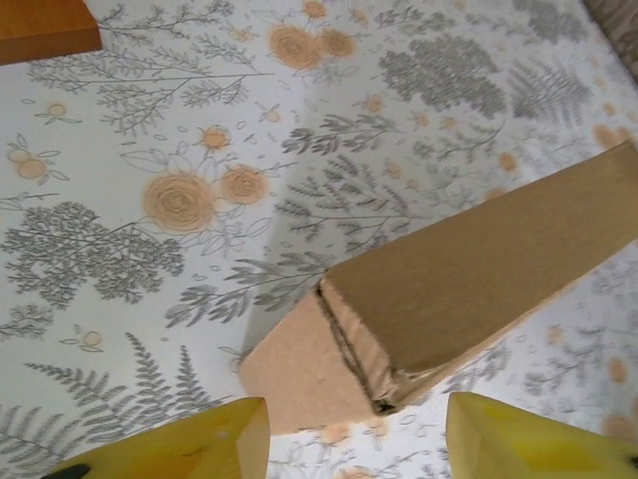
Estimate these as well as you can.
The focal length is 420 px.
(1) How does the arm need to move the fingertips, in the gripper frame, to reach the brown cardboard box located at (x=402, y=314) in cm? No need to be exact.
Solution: right by 1; up by 1; forward by 3
